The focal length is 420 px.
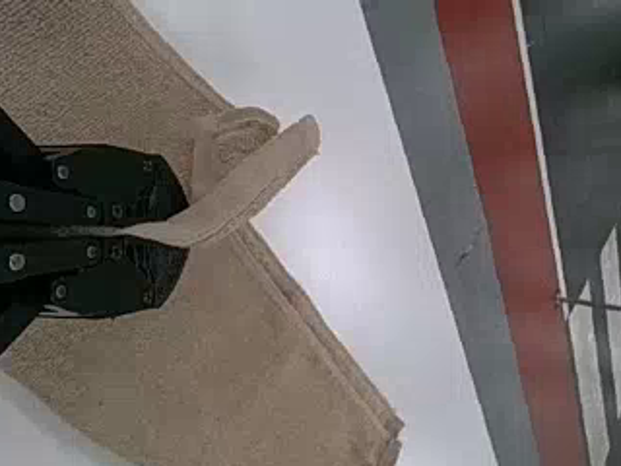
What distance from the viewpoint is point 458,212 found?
6.905 ft

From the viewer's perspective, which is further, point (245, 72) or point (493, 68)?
point (493, 68)

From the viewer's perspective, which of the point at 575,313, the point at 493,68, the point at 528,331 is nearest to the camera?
the point at 493,68

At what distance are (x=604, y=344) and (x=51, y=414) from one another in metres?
4.79

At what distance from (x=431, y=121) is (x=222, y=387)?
5.915 ft

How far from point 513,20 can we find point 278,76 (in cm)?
263.1

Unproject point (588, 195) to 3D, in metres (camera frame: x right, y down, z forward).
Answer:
(2.378, -0.323, 3.452)

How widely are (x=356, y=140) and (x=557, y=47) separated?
127.37 inches

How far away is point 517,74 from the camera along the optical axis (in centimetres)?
246.7

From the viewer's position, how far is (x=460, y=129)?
2.07m

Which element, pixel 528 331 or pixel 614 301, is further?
pixel 614 301

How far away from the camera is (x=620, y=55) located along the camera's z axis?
392.1cm

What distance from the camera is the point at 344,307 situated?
1.361ft

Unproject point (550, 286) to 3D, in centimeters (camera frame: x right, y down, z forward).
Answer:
(175.0, 39.0, 297.2)

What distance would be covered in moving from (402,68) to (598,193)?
289.8 centimetres

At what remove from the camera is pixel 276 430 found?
35.6cm

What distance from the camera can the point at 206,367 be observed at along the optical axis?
12.28 inches

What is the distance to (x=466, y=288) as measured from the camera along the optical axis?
2.20 meters

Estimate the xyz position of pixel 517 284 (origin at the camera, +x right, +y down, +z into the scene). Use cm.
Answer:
(131.3, 32.7, 260.0)

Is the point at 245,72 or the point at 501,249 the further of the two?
the point at 501,249

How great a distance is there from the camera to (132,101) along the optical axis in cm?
27.6

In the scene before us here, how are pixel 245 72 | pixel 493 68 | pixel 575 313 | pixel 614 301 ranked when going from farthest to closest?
pixel 614 301
pixel 575 313
pixel 493 68
pixel 245 72

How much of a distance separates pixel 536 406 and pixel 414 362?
301.2cm
